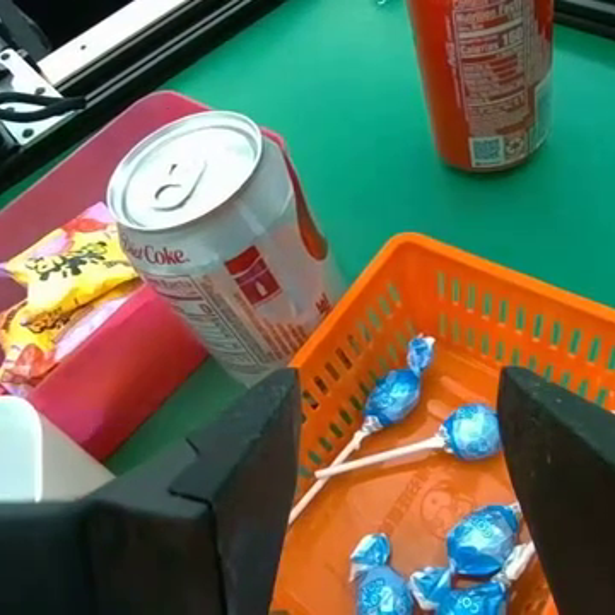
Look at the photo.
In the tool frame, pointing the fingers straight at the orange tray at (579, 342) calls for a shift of 8 centimeters right and 3 centimeters down.
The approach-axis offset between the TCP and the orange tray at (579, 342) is 9 centimeters.
